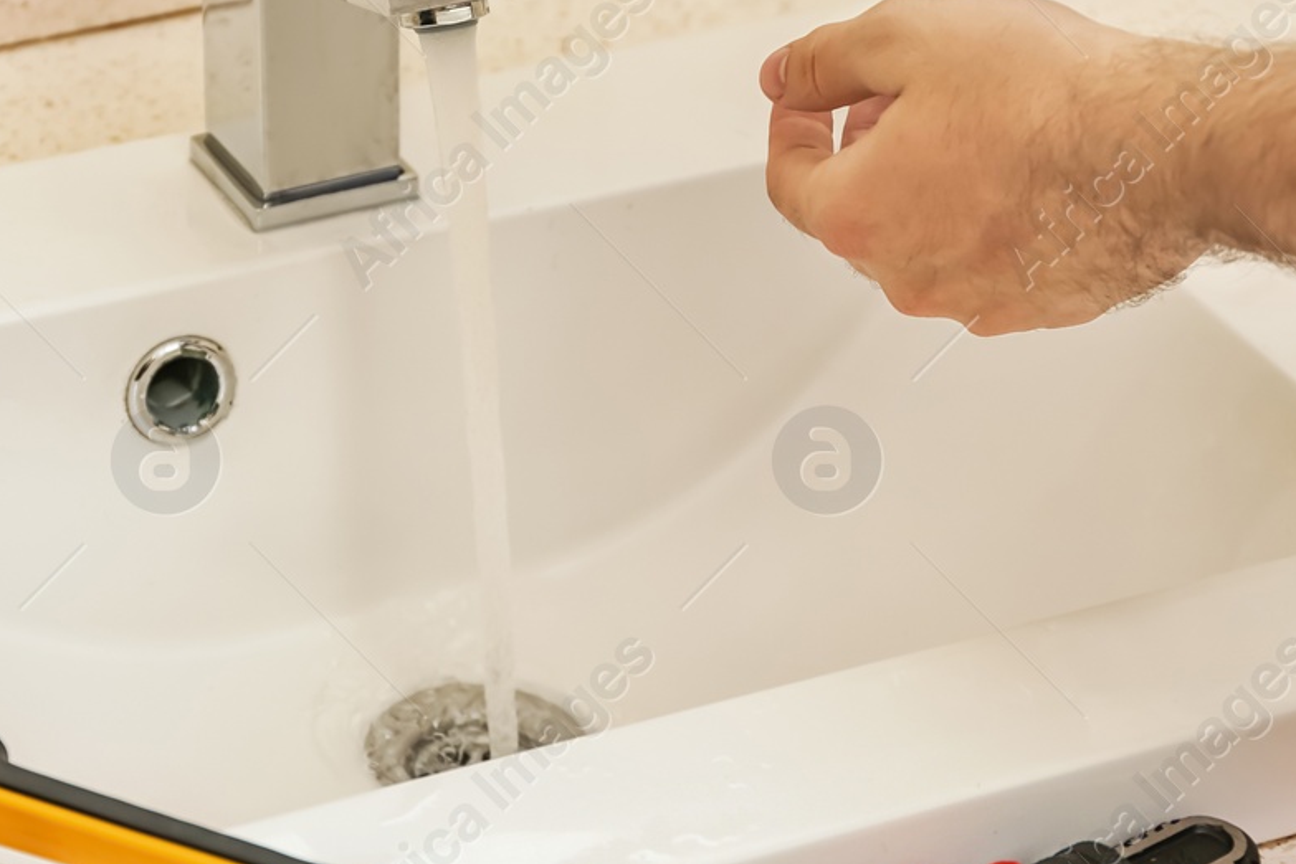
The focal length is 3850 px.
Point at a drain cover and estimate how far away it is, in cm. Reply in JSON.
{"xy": [453, 731], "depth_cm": 115.1}
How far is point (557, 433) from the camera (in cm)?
120.9
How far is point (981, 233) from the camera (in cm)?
99.1
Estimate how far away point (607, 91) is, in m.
1.24
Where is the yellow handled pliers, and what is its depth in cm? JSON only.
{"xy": [70, 823], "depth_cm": 91.0}
